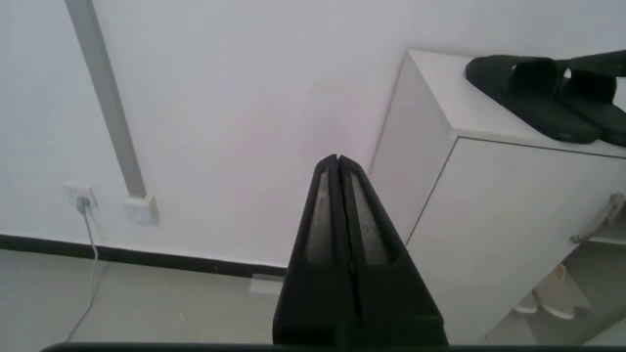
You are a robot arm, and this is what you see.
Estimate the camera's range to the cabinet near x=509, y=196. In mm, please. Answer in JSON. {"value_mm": 323}
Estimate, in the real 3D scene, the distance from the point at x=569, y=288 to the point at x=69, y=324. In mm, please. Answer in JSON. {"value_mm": 1022}
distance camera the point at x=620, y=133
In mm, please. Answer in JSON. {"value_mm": 290}
